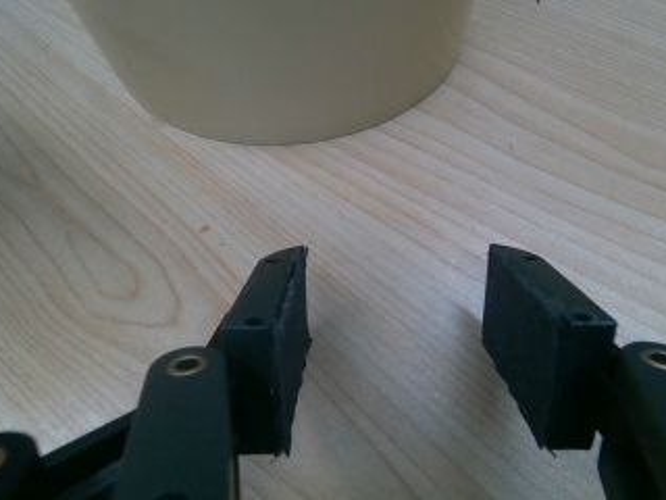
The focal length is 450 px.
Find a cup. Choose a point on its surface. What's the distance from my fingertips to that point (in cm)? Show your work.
Where the fingertips would meet: pixel (395, 276), depth ≈ 11.2 cm
Cup: pixel (257, 71), depth ≈ 11.9 cm
Ahead = object depth - fingertip depth = 11.9 - 11.2 = 0.7 cm
Right of the fingertips ≈ -3.6 cm
Down from the fingertips ≈ -5.3 cm
Distance = √(ahead² + right² + down²) = √(0.7² + (-3.6)² + (-5.3)²) = 6.4 cm
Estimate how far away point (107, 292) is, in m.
0.12
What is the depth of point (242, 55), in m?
0.11
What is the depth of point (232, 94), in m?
0.13
